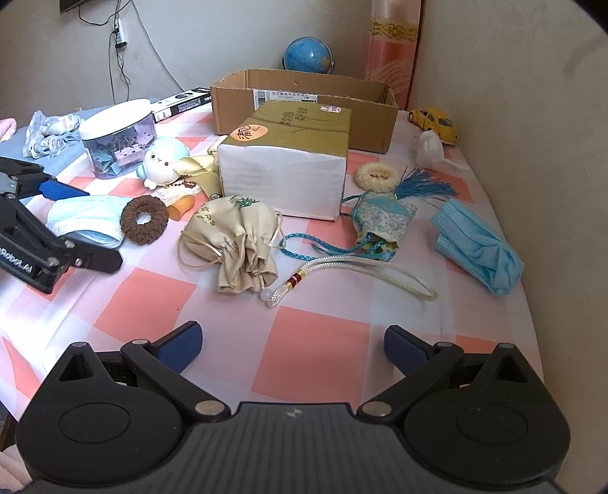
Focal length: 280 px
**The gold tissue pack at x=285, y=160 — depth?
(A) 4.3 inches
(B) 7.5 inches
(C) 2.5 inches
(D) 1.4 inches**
(B) 7.5 inches

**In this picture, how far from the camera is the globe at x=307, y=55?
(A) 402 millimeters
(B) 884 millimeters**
(B) 884 millimeters

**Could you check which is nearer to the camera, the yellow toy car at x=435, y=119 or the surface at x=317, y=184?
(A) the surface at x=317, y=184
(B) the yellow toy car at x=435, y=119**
(A) the surface at x=317, y=184

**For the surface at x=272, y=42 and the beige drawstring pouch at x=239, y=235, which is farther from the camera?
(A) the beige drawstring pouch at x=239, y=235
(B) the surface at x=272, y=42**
(B) the surface at x=272, y=42

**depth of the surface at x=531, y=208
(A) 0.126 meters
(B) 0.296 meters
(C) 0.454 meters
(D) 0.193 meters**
(D) 0.193 meters

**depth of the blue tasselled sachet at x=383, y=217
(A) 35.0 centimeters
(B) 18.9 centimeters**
(B) 18.9 centimeters

